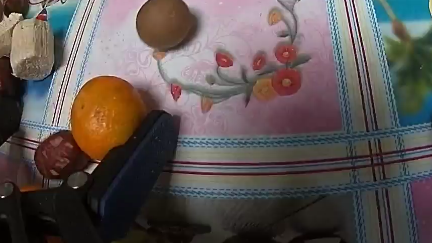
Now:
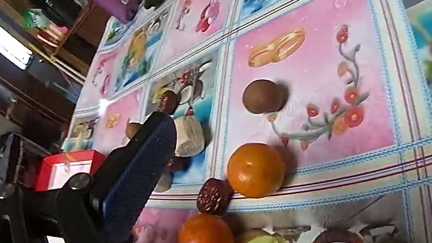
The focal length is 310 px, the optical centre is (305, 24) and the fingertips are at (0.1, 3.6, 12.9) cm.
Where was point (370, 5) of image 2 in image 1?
out of view
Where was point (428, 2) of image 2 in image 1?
out of view
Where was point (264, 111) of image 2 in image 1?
[157, 44]
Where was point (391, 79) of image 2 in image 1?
[342, 46]
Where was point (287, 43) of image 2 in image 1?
out of view
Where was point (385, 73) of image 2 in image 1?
[335, 37]
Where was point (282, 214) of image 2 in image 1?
[164, 202]
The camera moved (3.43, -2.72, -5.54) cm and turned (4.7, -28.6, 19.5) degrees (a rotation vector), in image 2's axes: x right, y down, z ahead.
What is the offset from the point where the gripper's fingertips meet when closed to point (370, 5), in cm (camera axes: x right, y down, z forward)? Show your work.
Match in image 1: out of view, so can't triangulate
Estimated depth ≈ 20.6 cm
Right of the camera = (x - centre x) × depth / focal length = (370 - 305) × 20.6 / 310 = 4.3 cm
Down from the camera = (y - centre y) × depth / focal length = (5 - 24) × 20.6 / 310 = -1.3 cm
From the fingertips = (right, down, depth) - fingertips = (4.3, -1.3, 20.6) - (0.1, 3.6, 12.9) = (4.2, -4.9, 7.7) cm
Between the fingers? no
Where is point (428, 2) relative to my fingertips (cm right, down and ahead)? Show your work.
Match in image 1: out of view, so can't triangulate
Estimated depth ≈ 17.9 cm
Right of the camera ≈ 7.5 cm
Down from the camera ≈ -1.4 cm
From the fingertips = (right, down, depth) - fingertips = (7.5, -1.4, 17.9) - (0.1, 3.6, 12.9) = (7.4, -5.0, 5.0) cm
Between the fingers? no
